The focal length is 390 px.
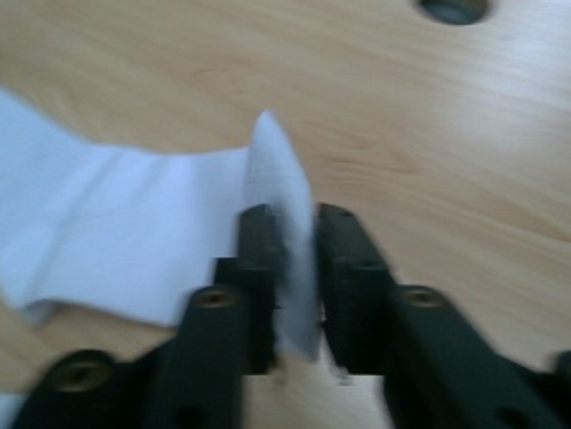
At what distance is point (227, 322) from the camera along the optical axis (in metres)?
0.063

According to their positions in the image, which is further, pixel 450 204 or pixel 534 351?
pixel 450 204

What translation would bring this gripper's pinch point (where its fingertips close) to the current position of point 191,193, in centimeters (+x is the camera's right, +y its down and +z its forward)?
(-4.6, -1.6, 6.8)

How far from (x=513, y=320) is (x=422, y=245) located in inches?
1.76

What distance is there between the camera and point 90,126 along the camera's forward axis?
197 mm

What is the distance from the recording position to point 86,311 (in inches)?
6.11

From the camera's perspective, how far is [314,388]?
0.147m

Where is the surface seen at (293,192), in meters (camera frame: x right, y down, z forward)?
(0.002, -0.006, 0.105)

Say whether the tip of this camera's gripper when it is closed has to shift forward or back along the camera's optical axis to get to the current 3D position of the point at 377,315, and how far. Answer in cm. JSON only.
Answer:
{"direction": "back", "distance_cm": 3.7}

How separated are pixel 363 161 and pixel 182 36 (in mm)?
132

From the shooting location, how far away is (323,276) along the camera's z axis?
85 mm

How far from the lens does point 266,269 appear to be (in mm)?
75

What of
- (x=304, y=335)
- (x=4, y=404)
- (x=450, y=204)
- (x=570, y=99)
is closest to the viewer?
(x=304, y=335)

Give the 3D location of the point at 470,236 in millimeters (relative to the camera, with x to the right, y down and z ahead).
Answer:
(81, 10, 177)

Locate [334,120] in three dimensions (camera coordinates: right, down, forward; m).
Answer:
(0.025, -0.049, 0.203)

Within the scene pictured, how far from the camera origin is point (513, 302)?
165 millimetres

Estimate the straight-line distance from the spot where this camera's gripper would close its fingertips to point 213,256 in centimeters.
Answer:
6.5

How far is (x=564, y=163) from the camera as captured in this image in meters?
0.196

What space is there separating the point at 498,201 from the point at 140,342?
0.170m

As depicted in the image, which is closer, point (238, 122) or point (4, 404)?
point (4, 404)

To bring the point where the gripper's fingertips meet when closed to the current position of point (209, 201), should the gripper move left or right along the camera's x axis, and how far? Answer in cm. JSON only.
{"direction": "left", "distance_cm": 3.7}

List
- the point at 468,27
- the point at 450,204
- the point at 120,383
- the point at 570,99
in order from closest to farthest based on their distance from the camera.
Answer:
the point at 120,383, the point at 450,204, the point at 570,99, the point at 468,27

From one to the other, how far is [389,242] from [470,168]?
0.190ft

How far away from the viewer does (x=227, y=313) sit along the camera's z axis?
6.5 centimetres

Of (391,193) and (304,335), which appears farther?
(391,193)

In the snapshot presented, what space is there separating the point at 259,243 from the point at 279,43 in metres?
0.178

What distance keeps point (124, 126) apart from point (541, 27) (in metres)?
0.248
